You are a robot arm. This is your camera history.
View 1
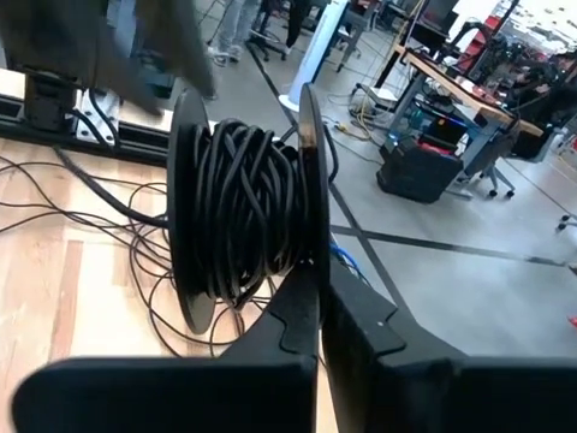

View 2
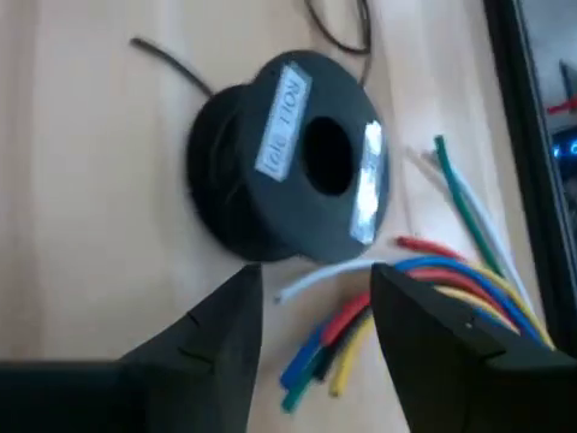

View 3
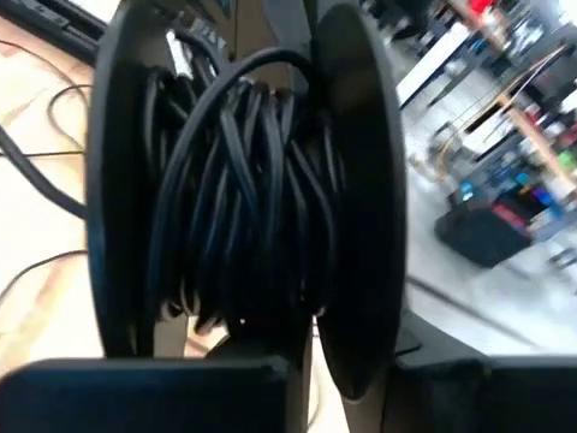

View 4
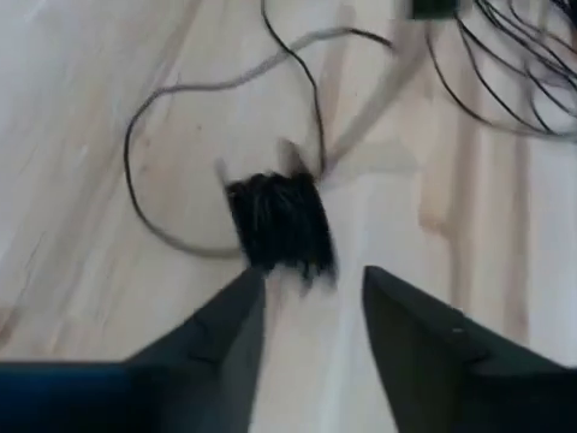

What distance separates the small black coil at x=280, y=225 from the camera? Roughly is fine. 199 mm
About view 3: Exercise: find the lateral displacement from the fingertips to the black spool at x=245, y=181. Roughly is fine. Left: 17 mm
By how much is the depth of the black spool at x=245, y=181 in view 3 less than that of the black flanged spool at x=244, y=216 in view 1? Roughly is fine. 44 mm
